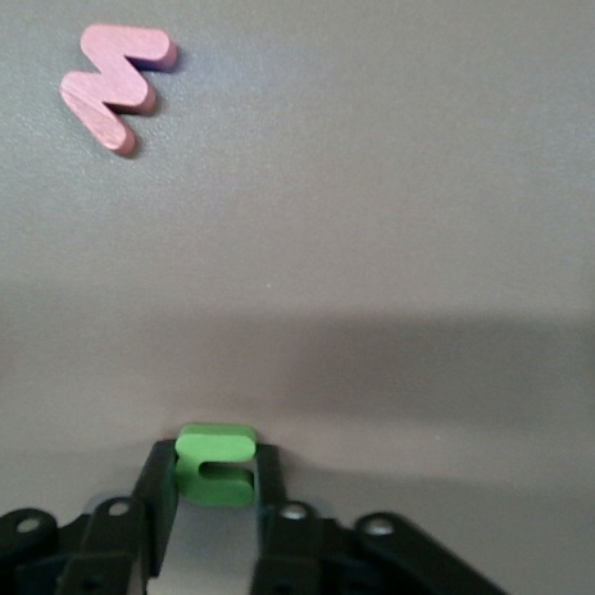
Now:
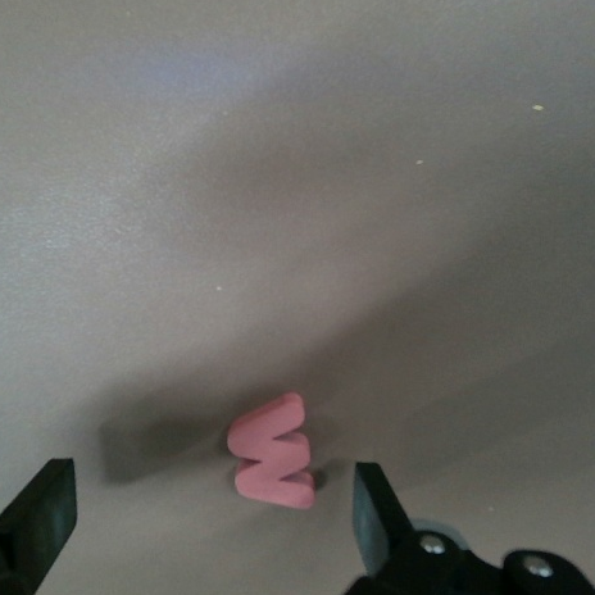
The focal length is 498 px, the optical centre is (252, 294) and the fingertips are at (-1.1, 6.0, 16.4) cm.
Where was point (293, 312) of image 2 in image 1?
out of view
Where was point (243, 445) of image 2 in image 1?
[96, 46]
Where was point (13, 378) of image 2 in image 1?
out of view
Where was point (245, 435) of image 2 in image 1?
[105, 36]
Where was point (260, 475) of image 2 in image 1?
[90, 86]
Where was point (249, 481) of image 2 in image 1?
[76, 86]
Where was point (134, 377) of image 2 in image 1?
out of view
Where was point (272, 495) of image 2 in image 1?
[87, 115]
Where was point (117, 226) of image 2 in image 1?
out of view
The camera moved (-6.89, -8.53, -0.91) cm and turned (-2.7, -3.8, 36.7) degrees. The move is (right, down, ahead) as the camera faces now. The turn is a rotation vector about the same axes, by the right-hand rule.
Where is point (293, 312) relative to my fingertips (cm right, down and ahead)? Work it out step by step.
Match in image 1: out of view, so can't triangulate
Estimated depth ≈ 14.8 cm
Right of the camera = (x − centre x) × depth / focal length = (293 − 252) × 14.8 / 498 = 1.2 cm
Down from the camera = (y − centre y) × depth / focal length = (312 − 294) × 14.8 / 498 = 0.5 cm
From the fingertips = (right, down, depth) − fingertips = (1.2, 0.5, 14.8) − (-1.1, 6.0, 16.4) = (2.3, -5.5, -1.6) cm
Would closing now pinch that exact spot? no
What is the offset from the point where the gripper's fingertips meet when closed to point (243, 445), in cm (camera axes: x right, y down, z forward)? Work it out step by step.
Match in image 1: (96, 46)
Lens distortion: small
Without the rotation = (96, 46) rotated by (2.7, 3.8, -36.7) degrees = (5, 157)
Shift in y = 157 − 445 = -288 px
Pixels from centre = 157 − 294 = -137 px
Depth = (focal length × move down − pixels from centre × move ahead) / shift = (498 × (-8.53) − (-137) × (-0.91)) / (-288) = (-4247.94 − 124.67) / (-288) = -4372.61 / (-288) = 15.2 cm
Right of the camera = (x − centre x) × depth / focal length = (243 − 252) × 15.2 / 498 = -0.3 cm
Down from the camera = (y − centre y) × depth / focal length = (445 − 294) × 15.2 / 498 = 4.6 cm
From the fingertips = (right, down, depth) − fingertips = (-0.3, 4.6, 15.2) − (-1.1, 6.0, 16.4) = (0.8, -1.4, -1.2) cm
Would closing now pinch that exact spot? maybe
